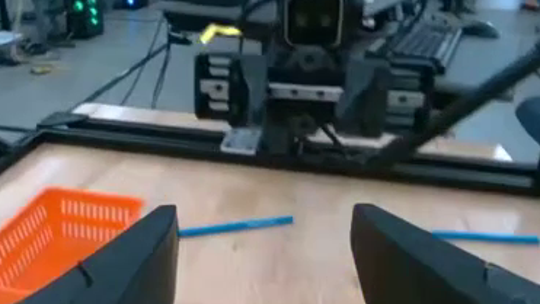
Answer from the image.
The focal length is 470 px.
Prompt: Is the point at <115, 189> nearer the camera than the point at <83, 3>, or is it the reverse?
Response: the point at <115, 189>

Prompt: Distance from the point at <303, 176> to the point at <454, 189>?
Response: 0.203m

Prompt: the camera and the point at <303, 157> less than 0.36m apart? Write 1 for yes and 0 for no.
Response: 0

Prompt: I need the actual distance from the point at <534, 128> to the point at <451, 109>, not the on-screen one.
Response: 1.401m

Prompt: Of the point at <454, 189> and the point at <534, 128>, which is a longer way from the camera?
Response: the point at <534, 128>

